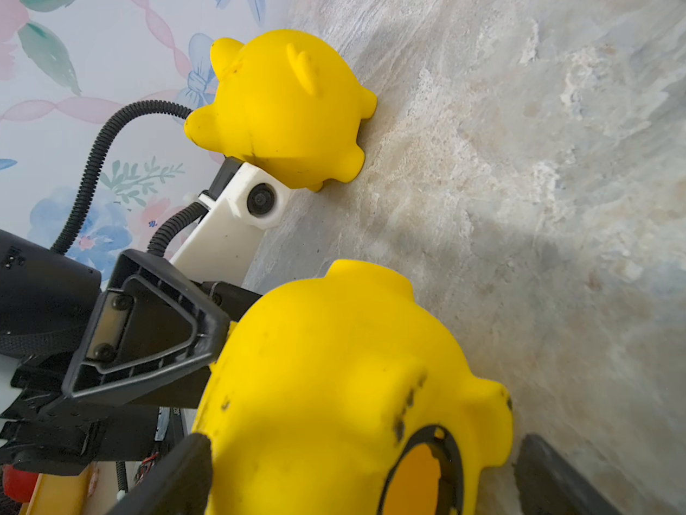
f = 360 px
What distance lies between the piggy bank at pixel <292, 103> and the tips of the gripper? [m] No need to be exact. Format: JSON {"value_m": 0.20}
